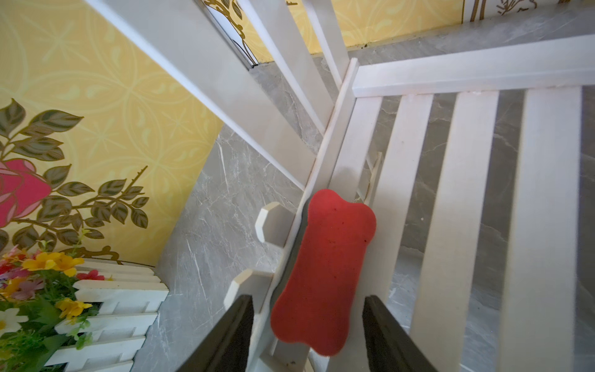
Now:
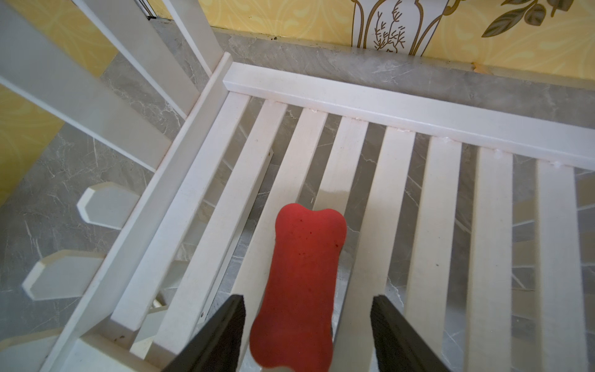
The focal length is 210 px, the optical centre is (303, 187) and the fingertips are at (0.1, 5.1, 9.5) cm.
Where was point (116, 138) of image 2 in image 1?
[281, 157]
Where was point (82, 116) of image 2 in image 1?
[262, 139]
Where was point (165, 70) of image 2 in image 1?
[310, 84]
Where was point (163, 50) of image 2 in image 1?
[311, 64]
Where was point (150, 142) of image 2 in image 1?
[301, 158]
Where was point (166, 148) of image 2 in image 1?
[312, 163]
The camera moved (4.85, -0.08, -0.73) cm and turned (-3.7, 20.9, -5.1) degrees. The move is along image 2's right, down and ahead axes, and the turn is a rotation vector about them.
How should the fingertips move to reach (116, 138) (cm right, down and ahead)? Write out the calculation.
Same point in image 1: (281, 157)
Lens distortion: small
With the camera's turn undone = (281, 157) rotated by (3.7, -20.9, 5.1) degrees = (200, 133)
Disparity in x = 200 − 116 = 84 px
Pixels from centre = 200 − 303 = -103 px
Depth = (focal length × move right − pixels from centre × move ahead) ÷ disparity = (210 × 4.85 − (-103) × (-0.73)) ÷ 84 = (1018.5 − 75.19) ÷ 84 = 943.31 ÷ 84 = 11.2 cm
Right of the camera ≈ -10.0 cm
Down from the camera ≈ -2.4 cm
From the fingertips = (right, down, depth) − fingertips = (-10.0, -2.4, 11.2) − (0.1, 5.1, 9.5) = (-10.1, -7.5, 1.7) cm
If I closed now, would that point be between the fingertips? no
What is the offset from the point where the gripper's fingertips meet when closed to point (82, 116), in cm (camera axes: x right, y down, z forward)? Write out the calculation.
Same point in image 1: (262, 139)
Lens distortion: small
With the camera's turn undone = (262, 139) rotated by (3.7, -20.9, 5.1) degrees = (177, 108)
Disparity in x = 177 − 82 = 95 px
Pixels from centre = 177 − 303 = -126 px
Depth = (focal length × move right − pixels from centre × move ahead) ÷ disparity = (210 × 4.85 − (-126) × (-0.73)) ÷ 95 = (1018.5 − 91.98) ÷ 95 = 926.52 ÷ 95 = 9.8 cm
Right of the camera ≈ -10.4 cm
Down from the camera ≈ -3.1 cm
From the fingertips = (right, down, depth) − fingertips = (-10.4, -3.1, 9.8) − (0.1, 5.1, 9.5) = (-10.5, -8.2, 0.3) cm
If I closed now, would that point be between the fingertips? no
